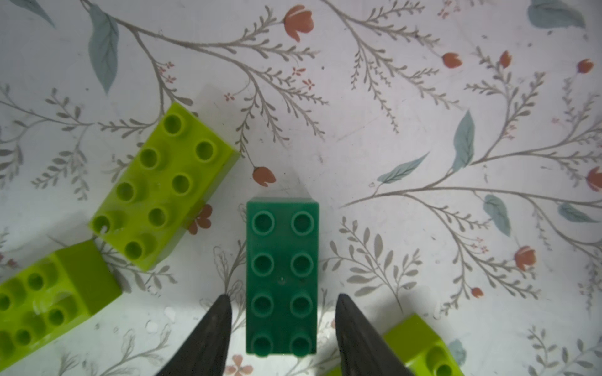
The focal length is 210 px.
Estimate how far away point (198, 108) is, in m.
0.102
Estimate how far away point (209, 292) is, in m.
0.105
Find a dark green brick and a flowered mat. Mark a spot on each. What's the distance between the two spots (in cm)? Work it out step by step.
Dark green brick: pixel (282, 260), depth: about 8.8 cm
Flowered mat: pixel (390, 98), depth: about 10.2 cm
Gap in the image plane: about 8.7 cm
Depth gap = 10.2 - 8.8 = 1.4 cm
Distance = sqrt(gap in the image plane^2 + depth gap^2) = sqrt(8.7^2 + 1.4^2) = 8.8 cm
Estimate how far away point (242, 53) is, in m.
0.102
